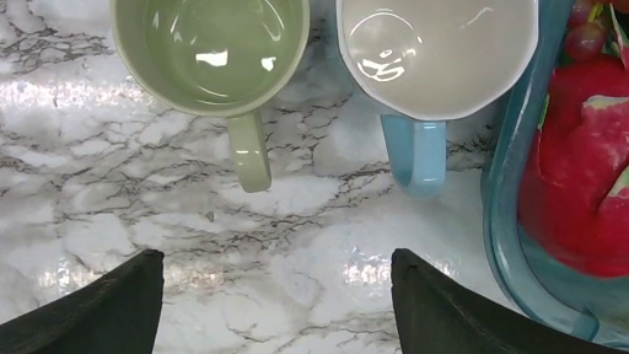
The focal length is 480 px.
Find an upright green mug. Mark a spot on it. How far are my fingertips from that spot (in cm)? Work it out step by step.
Where the fingertips would meet: pixel (275, 261), depth ≈ 14.9 cm
Upright green mug: pixel (209, 11), depth ≈ 28.5 cm
Ahead = object depth - fingertip depth = 28.5 - 14.9 = 13.6 cm
Right of the fingertips ≈ -4.5 cm
Down from the fingertips ≈ -13.0 cm
Distance = sqrt(ahead^2 + right^2 + down^2) = sqrt(13.6^2 + (-4.5)^2 + (-13.0)^2) = 19.3 cm
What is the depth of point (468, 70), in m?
0.22
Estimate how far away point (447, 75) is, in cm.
22.9
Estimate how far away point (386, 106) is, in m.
0.20
